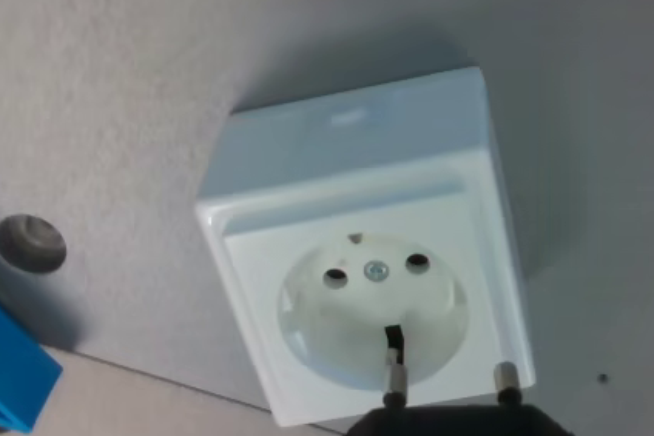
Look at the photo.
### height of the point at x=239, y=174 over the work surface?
approx. 33 mm

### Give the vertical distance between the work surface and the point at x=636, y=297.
approx. 0 mm

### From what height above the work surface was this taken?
approx. 213 mm

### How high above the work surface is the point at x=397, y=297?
approx. 32 mm

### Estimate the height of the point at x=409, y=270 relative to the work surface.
approx. 33 mm

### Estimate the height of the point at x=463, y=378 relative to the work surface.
approx. 49 mm

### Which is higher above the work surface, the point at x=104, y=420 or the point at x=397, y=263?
the point at x=397, y=263

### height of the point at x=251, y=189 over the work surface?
approx. 41 mm

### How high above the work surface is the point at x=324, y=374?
approx. 48 mm

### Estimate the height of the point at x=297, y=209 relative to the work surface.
approx. 44 mm

